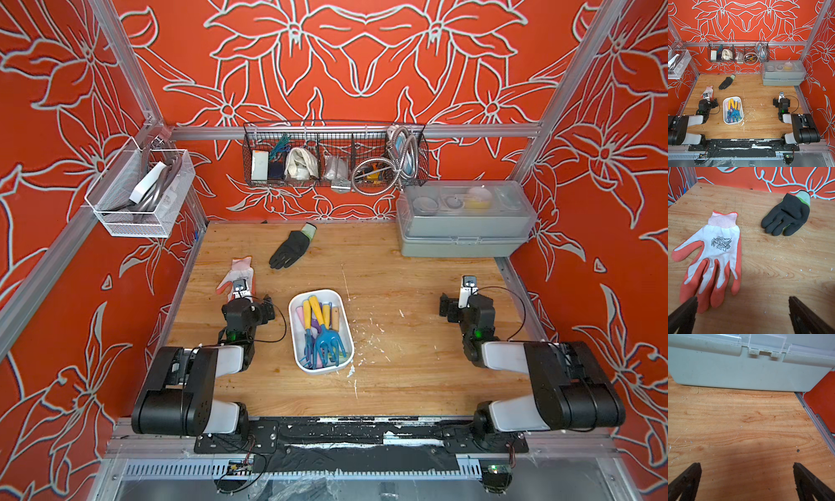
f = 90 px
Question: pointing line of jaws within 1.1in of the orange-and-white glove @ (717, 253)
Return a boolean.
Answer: False

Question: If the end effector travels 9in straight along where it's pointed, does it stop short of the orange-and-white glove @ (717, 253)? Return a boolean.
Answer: False

